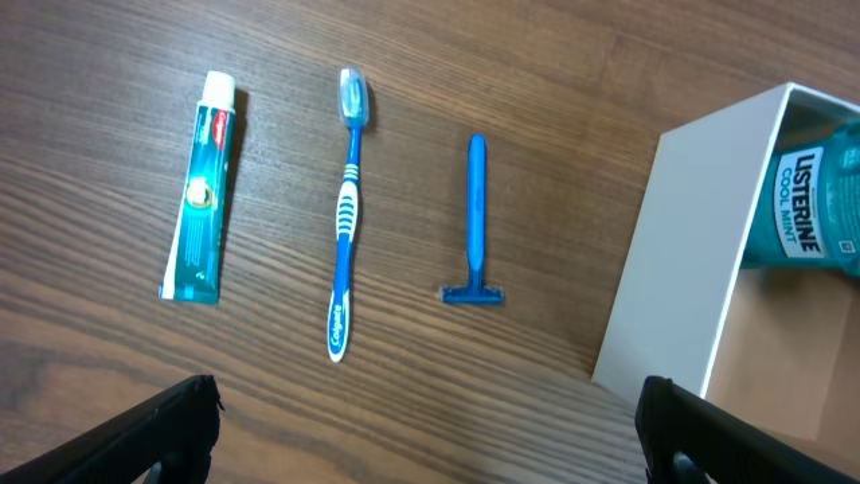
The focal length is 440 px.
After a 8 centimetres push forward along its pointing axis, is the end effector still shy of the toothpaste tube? Yes.
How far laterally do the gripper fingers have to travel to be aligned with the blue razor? That's 2.9 centimetres right.
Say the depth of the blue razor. Estimated at 28.9 centimetres.
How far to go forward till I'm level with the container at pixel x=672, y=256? I'd say 15.8 centimetres.
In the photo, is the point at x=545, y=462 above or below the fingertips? The point at x=545, y=462 appears below the fingertips in the photo.
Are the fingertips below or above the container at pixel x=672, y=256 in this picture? In the picture, the fingertips are below the container at pixel x=672, y=256.
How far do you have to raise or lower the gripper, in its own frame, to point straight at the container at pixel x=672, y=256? Move the gripper 4.8 centimetres down.
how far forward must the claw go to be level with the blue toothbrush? Approx. 19.0 centimetres.
